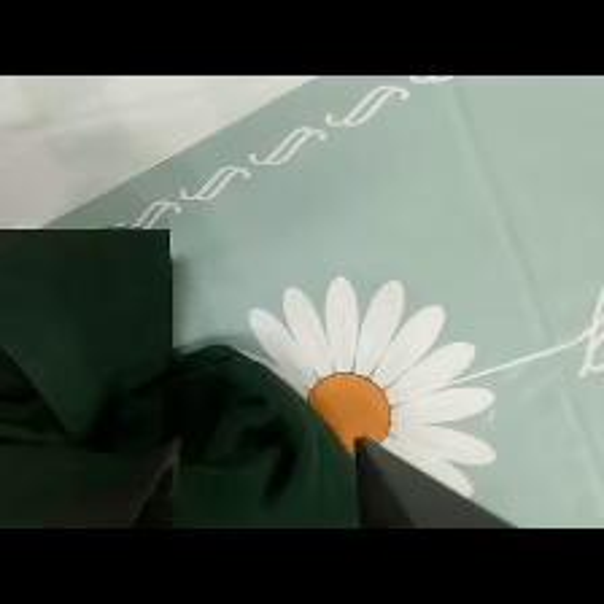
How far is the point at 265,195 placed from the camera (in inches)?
10.44

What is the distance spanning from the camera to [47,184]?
29.3 cm

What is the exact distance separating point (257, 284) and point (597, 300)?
0.448 feet

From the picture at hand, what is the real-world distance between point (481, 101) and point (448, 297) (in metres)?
0.076

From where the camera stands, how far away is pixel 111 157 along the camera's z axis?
28.1 centimetres

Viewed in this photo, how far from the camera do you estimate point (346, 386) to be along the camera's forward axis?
276mm

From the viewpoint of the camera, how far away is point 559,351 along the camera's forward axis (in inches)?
9.75

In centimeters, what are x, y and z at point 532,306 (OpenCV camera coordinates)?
(10.7, -1.2, 24.6)

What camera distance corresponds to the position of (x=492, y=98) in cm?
23.2

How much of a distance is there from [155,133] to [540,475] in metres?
0.223

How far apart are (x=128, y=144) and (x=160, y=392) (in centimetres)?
11.4

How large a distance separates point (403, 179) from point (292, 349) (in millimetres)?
87

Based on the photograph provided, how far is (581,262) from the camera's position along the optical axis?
0.237 m

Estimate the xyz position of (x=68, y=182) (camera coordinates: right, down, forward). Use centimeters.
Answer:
(-9.1, -7.2, 29.0)

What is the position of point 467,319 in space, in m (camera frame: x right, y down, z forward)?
(0.085, -0.007, 0.254)

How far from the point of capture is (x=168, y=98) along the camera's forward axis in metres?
0.267

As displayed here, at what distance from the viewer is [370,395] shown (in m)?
0.274

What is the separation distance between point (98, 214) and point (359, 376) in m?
0.142
